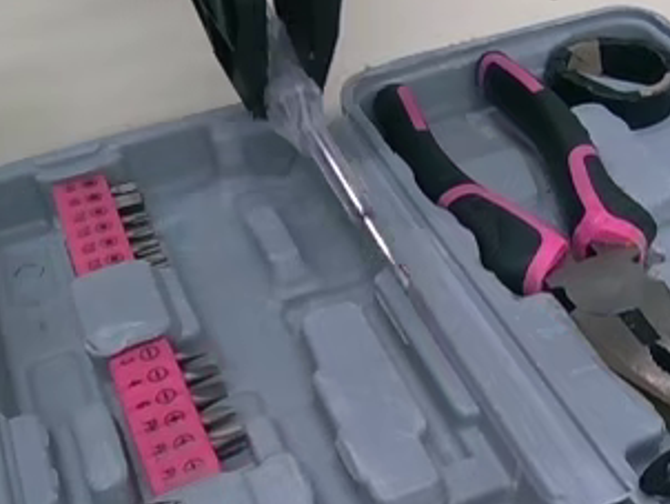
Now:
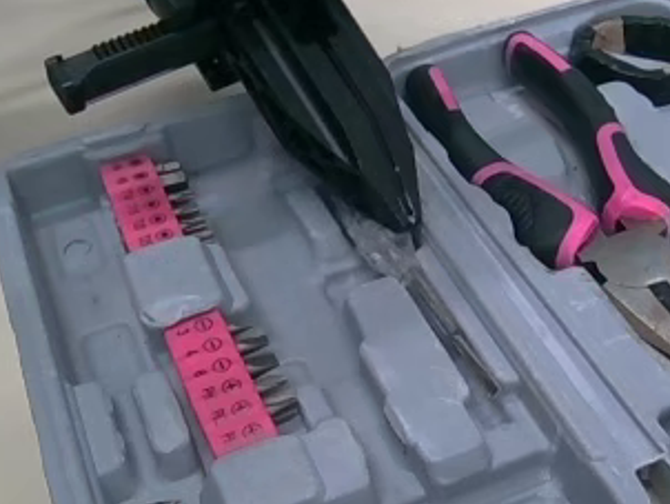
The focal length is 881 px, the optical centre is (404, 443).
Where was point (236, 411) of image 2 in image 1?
[178, 446]
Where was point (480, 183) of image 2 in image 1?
[446, 205]
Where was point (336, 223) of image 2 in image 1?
[295, 245]
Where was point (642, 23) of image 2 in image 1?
[619, 44]
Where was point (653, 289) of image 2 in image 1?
[623, 317]
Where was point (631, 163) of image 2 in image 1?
[603, 186]
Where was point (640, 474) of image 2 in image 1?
out of view
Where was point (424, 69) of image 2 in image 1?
[393, 88]
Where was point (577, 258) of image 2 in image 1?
[545, 284]
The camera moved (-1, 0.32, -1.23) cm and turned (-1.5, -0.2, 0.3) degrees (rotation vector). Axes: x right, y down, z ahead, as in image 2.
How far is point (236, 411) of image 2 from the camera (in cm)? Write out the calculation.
In image 1: (178, 446)
Lens distortion: small
Without the rotation = (178, 446) rotated by (1.5, 0.2, -0.3) degrees = (181, 424)
Disparity in x = 181 - 236 = -55 px
Pixels from centre = 181 - 404 = -223 px
Depth = (focal length · move right - pixels from centre · move ahead) / disparity = (881 · (-1) - (-223) · (-1.23)) / (-55) = (-881 - 274.29) / (-55) = -1155.29 / (-55) = 21.0 cm
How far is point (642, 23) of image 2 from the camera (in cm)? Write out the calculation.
In image 1: (619, 44)
Lens distortion: small
Without the rotation = (619, 44) rotated by (1.5, 0.2, -0.3) degrees = (623, 14)
Disparity in x = 623 - 642 = -19 px
Pixels from centre = 623 - 404 = 219 px
Depth = (focal length · move right - pixels from centre · move ahead) / disparity = (881 · (-1) - 219 · (-1.23)) / (-19) = (-881 - (-269.37)) / (-19) = -611.63 / (-19) = 32.2 cm
